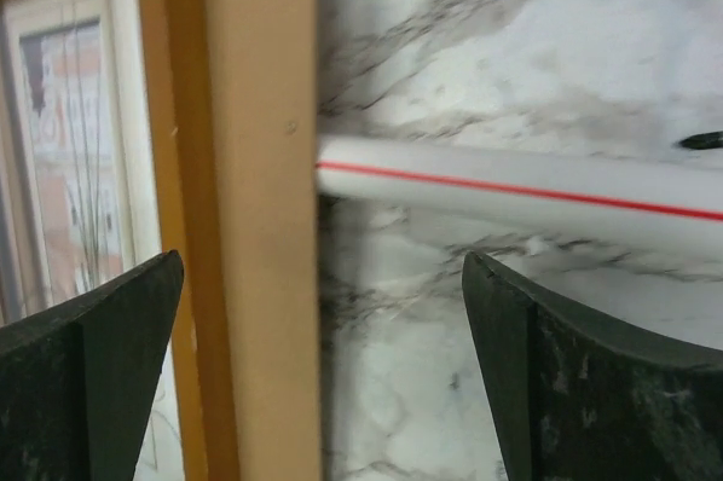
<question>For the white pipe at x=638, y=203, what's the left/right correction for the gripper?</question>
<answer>Roughly 8.8 centimetres right.</answer>
